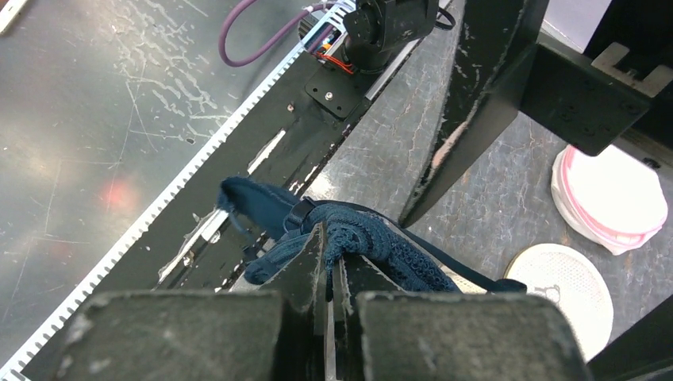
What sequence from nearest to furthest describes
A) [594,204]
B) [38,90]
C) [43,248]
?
[43,248] → [38,90] → [594,204]

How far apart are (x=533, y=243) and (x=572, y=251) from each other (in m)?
0.055

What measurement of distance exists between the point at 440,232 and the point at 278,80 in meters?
0.296

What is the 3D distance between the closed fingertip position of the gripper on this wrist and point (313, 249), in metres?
0.041

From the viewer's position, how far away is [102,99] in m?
0.421

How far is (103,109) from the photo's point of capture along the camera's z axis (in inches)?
16.48

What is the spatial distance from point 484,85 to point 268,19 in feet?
1.431

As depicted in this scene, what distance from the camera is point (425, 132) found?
1.573ft

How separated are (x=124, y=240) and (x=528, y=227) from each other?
0.521 m

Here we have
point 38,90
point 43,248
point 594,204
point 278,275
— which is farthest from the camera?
point 594,204

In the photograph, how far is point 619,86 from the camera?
113mm

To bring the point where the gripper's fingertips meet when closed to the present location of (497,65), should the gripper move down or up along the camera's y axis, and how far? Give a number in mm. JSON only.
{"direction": "up", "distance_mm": 57}

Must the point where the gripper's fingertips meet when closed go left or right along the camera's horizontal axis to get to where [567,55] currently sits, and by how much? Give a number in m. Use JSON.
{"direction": "right", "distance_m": 0.083}

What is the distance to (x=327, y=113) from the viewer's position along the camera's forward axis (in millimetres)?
460

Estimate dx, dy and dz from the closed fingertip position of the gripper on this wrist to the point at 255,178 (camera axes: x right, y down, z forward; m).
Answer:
(-0.098, -0.034, 0.281)

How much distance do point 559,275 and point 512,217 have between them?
0.328 feet

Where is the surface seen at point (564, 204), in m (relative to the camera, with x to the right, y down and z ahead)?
(0.320, 0.018, 0.474)

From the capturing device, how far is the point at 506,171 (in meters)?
0.487

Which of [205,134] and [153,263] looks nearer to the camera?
[153,263]

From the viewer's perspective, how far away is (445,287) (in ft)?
0.391

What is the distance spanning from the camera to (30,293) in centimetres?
37.3

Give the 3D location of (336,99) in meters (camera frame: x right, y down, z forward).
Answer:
(0.003, -0.123, 0.460)

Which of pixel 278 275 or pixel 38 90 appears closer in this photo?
pixel 278 275

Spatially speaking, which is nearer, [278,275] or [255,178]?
[278,275]

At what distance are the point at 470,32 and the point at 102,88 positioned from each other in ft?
1.522

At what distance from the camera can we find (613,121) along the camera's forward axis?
0.123m

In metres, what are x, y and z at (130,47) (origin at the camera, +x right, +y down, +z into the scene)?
(-0.263, -0.186, 0.438)
